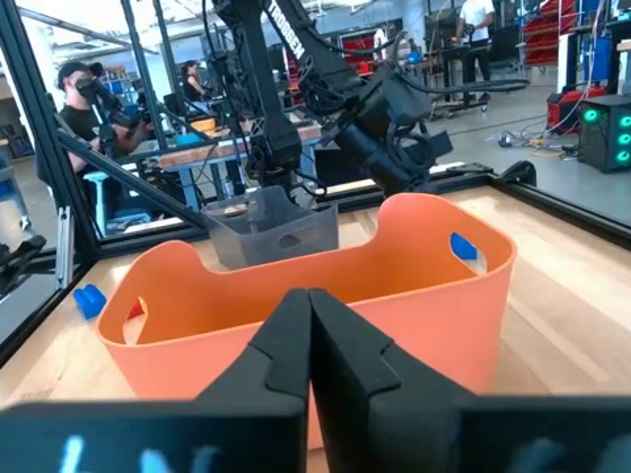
- Along the optical axis, what's the offset from the point at (74,359) to the point at (409,90)? [millimeters] Number only.
= 75
- I need the depth offset of the point at (409,147) relative to the point at (492,382), please. [millimeters] Number only.
= 243
- the point at (88,309) or the point at (1,377) nearer to camera
= point at (1,377)
